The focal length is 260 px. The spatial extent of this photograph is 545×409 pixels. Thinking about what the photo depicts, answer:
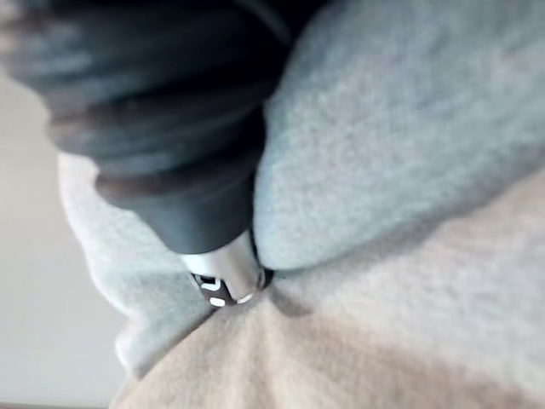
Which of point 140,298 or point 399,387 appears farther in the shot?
point 140,298

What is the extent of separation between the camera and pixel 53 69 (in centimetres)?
5.3

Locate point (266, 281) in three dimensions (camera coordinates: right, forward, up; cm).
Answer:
(0.0, 10.1, -2.6)

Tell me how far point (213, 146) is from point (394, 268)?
0.182 ft

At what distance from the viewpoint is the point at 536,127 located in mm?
40

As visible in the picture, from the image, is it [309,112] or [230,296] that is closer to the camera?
[309,112]

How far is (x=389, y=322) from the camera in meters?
0.071

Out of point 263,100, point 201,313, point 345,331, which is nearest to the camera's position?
point 263,100

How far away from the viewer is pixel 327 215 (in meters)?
0.074

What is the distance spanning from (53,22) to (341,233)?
0.079 meters

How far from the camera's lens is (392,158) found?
0.180ft

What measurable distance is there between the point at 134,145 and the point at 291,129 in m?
0.037

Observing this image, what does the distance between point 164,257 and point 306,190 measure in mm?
60

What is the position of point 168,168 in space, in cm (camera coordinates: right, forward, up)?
(-2.4, 6.3, 1.1)

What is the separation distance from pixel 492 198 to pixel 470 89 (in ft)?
0.068

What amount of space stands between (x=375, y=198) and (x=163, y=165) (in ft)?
0.172

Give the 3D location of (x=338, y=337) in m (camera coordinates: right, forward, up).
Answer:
(0.023, 0.081, -0.039)

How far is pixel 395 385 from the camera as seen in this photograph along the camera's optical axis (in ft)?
0.215

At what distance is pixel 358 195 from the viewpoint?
0.212 ft

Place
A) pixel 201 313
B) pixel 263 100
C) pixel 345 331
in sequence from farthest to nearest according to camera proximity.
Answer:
pixel 201 313 → pixel 345 331 → pixel 263 100

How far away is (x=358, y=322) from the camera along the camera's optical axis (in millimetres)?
79

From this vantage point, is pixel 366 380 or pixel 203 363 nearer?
pixel 366 380

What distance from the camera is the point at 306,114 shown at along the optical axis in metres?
0.061
